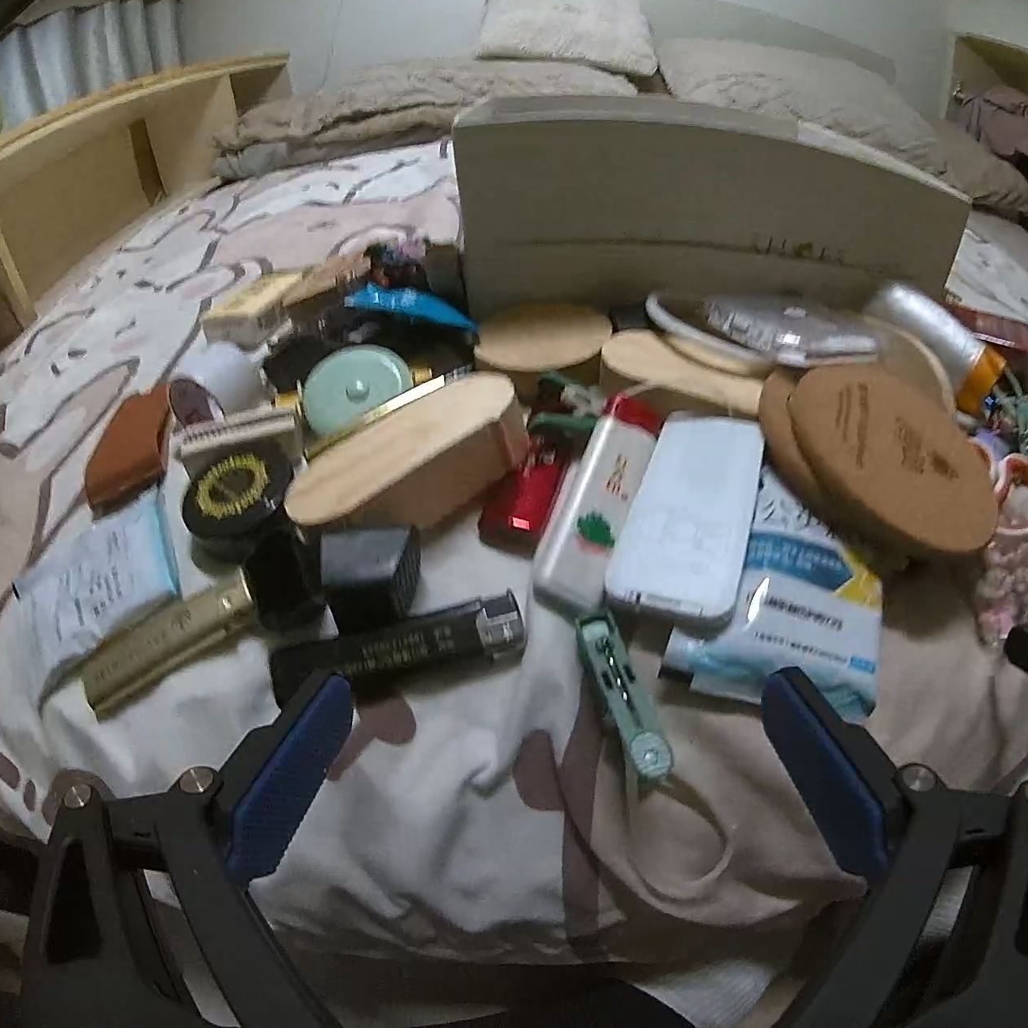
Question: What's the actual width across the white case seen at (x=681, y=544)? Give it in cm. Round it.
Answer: 4cm

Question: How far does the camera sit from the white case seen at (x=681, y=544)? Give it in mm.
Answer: 142mm

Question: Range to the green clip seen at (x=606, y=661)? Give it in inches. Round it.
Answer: 5in

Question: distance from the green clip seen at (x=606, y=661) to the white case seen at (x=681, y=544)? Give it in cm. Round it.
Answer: 4cm

